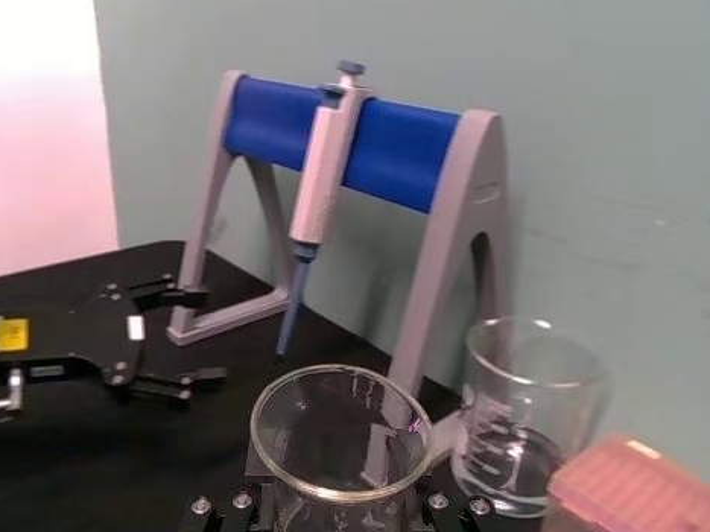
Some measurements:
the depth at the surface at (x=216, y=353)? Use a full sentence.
The camera's distance to the surface at (x=216, y=353) comes out to 0.599m.
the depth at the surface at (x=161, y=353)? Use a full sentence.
The camera's distance to the surface at (x=161, y=353) comes out to 0.590m.
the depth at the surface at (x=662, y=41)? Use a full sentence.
The camera's distance to the surface at (x=662, y=41) comes out to 0.380m.
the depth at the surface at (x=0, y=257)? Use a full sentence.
The camera's distance to the surface at (x=0, y=257) comes out to 0.986m.
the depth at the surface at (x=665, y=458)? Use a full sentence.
The camera's distance to the surface at (x=665, y=458) comes out to 0.423m.
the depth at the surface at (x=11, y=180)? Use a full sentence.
The camera's distance to the surface at (x=11, y=180) comes out to 0.955m.
